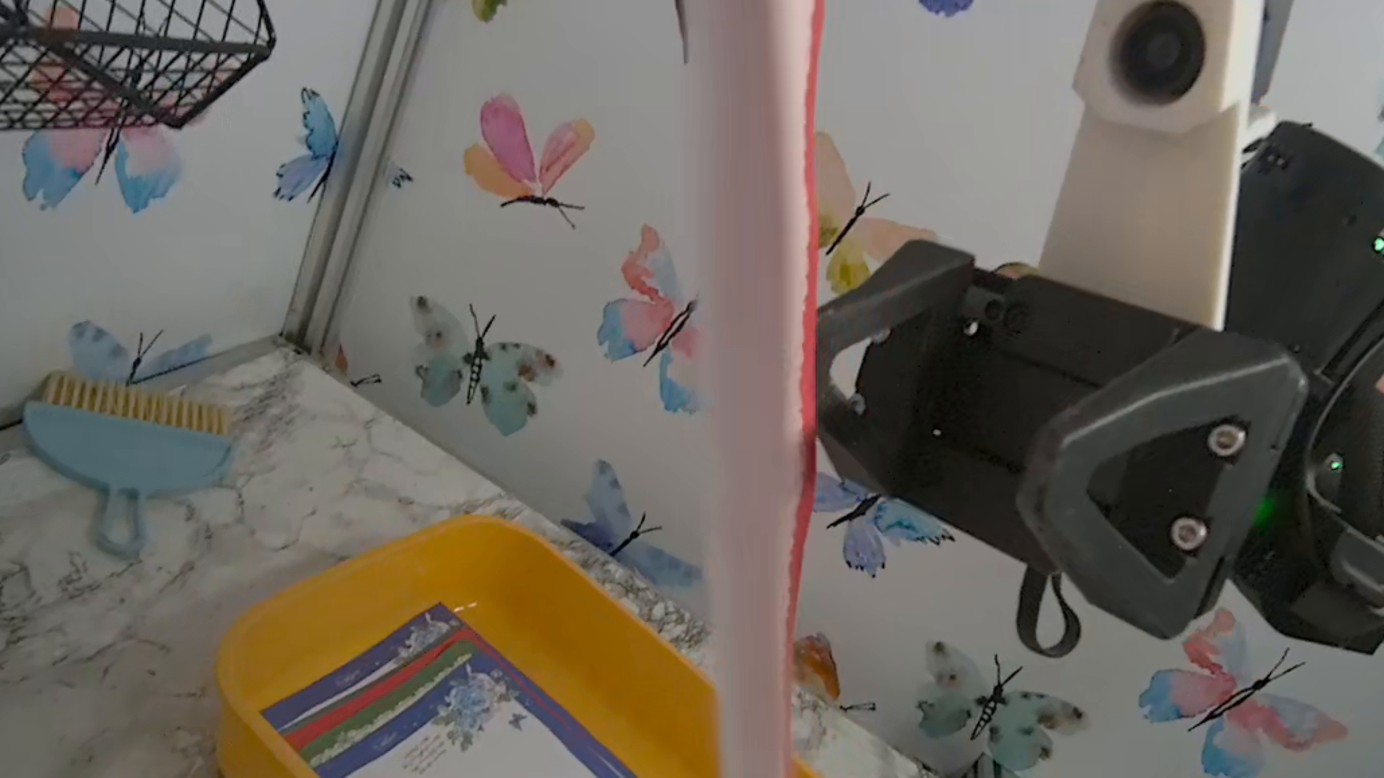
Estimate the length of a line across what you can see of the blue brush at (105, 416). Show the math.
Physical span ≈ 11.1 cm
Edge pixels: (65, 372), (175, 492)
Span in pixels = √((175 - 65)² + (492 - 372)²) = 163 px
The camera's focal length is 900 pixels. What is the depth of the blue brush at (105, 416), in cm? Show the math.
Depth = focal length × physical span / span in pixels = 900 × 11.1 / 163 = 61.3 cm
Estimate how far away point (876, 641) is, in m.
0.828
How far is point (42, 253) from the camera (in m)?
0.540
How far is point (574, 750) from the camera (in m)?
0.582
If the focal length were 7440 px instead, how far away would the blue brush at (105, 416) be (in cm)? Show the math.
Depth = focal length × physical span / span in pixels = 7440 × 11.1 / 163 = 506.7 cm
